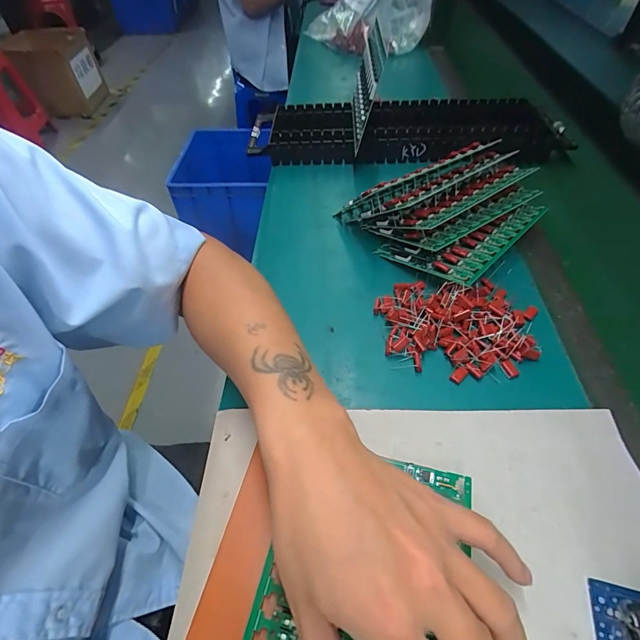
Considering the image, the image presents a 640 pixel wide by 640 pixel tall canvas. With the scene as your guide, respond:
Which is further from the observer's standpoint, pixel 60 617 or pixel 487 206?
pixel 487 206

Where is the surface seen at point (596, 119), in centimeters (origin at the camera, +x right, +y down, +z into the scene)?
(46.9, -34.0, 64.1)

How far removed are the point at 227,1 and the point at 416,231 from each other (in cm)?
142.7

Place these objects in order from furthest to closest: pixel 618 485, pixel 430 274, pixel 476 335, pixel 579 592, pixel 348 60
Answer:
pixel 348 60
pixel 430 274
pixel 476 335
pixel 618 485
pixel 579 592

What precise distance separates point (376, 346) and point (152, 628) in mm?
350

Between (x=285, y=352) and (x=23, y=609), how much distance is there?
0.870ft

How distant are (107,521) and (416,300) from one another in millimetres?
353

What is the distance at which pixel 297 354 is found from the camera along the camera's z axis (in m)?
0.254

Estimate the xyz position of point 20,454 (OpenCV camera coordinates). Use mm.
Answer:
(-210, 95, 265)

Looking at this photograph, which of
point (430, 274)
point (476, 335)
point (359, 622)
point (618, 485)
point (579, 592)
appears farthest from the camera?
point (430, 274)

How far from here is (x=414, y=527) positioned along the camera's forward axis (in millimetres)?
187

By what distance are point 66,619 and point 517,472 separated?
35.5cm

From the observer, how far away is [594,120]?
2.108 ft

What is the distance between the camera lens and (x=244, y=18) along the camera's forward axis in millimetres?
1331

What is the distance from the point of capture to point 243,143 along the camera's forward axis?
152.7cm

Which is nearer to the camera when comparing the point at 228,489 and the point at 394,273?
the point at 228,489

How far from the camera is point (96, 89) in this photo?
2.194 metres

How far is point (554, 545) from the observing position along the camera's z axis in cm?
24.6

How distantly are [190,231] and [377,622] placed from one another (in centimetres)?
29.9

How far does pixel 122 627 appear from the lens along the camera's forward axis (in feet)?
1.164

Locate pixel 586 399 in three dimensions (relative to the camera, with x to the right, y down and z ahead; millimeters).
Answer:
(217, 65, 308)

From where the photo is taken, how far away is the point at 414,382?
0.324 metres

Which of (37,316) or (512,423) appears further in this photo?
(512,423)
